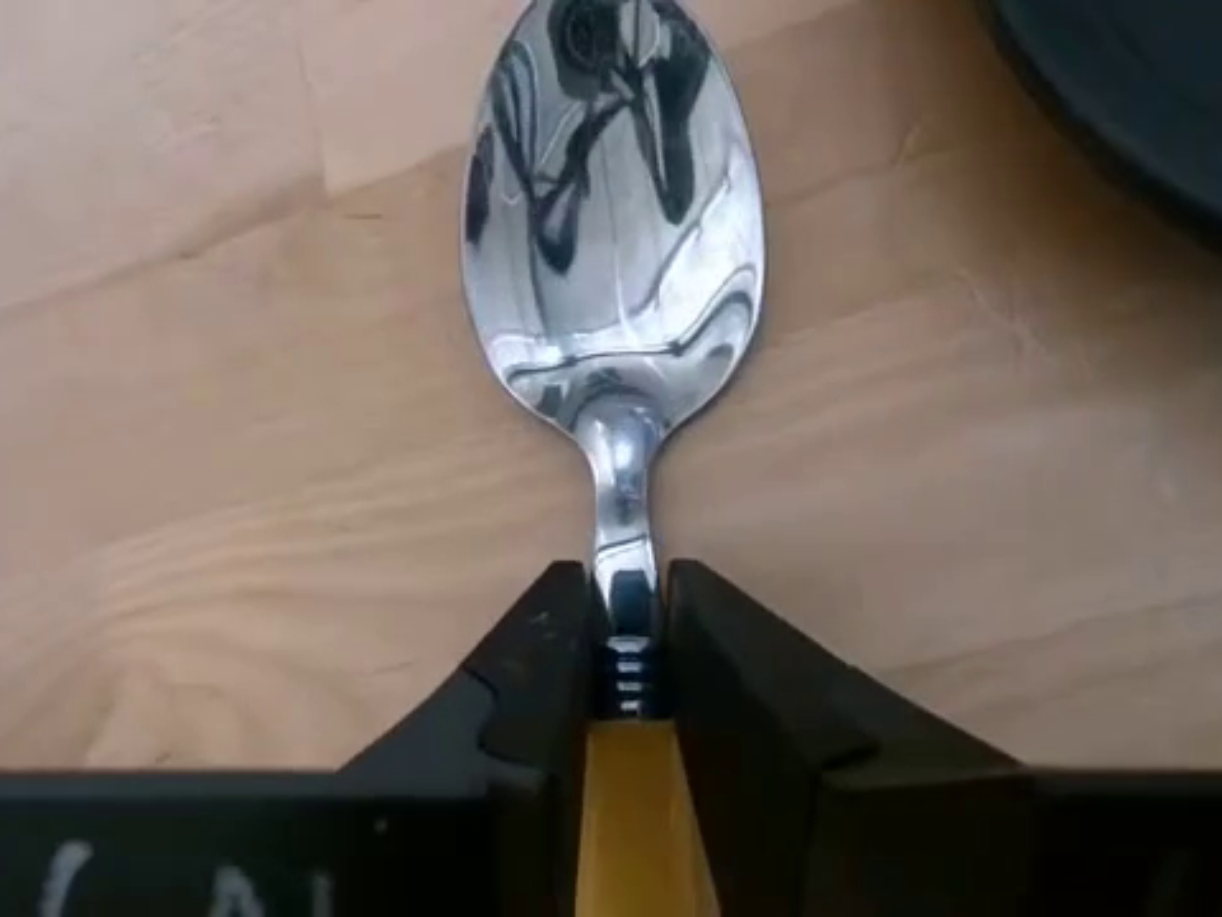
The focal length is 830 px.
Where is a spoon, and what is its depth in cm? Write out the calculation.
Position in the image: (614, 202)
Edges: (487, 359), (742, 359)
Span in the image = 742 - 487 = 255 px
Actual span ≈ 3.7 cm
Depth = focal length · actual span / span in the image = 830 · 3.7 / 255 = 12.0 cm
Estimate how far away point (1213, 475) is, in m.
0.100
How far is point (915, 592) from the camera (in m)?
0.107
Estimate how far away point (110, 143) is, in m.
0.167
